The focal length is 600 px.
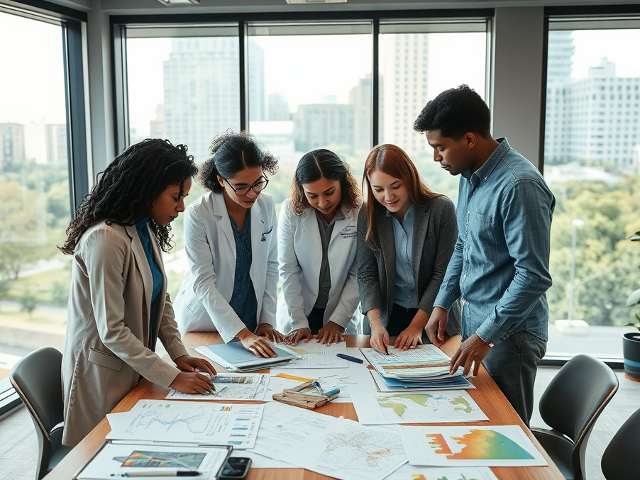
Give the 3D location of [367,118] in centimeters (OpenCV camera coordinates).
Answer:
(34, -86, 427)

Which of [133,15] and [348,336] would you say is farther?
[133,15]

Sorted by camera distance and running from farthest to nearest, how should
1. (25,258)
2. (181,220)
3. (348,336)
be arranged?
(181,220)
(25,258)
(348,336)

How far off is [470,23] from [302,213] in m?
2.37

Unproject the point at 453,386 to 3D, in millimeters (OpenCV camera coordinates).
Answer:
(415, 459, 1866)

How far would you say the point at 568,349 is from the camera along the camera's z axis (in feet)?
14.6

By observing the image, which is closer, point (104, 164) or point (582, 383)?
point (582, 383)

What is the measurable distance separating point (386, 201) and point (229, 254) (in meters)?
0.71

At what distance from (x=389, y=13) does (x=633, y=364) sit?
115 inches

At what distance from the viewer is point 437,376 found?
1.87m

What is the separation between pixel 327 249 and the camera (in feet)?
8.55

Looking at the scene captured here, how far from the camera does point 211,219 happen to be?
2.52 m

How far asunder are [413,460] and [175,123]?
138 inches

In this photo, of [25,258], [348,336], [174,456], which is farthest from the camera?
[25,258]

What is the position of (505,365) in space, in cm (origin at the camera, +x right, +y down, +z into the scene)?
(62, 42, 199)

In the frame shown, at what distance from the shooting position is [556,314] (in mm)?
4438

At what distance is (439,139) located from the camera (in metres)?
2.02

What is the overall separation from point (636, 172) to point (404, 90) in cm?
174

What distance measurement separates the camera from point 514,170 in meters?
1.93

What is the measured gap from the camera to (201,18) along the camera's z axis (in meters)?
4.15

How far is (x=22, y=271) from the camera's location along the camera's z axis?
146 inches

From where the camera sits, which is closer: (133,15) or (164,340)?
(164,340)

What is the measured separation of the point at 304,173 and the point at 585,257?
9.08 ft
